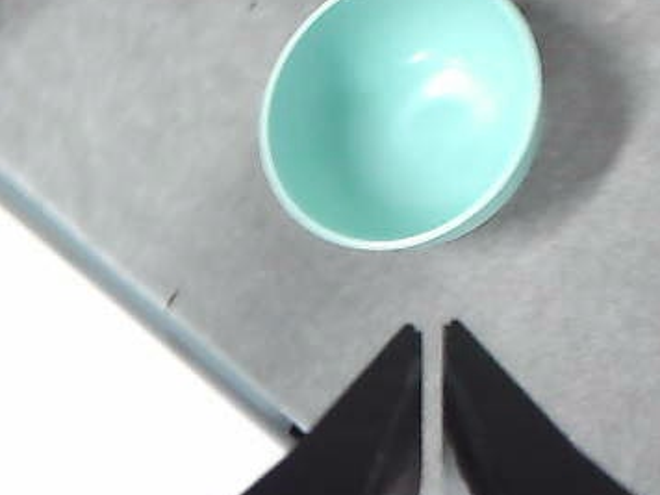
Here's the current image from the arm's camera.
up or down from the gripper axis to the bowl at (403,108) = down
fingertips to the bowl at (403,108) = 27 centimeters
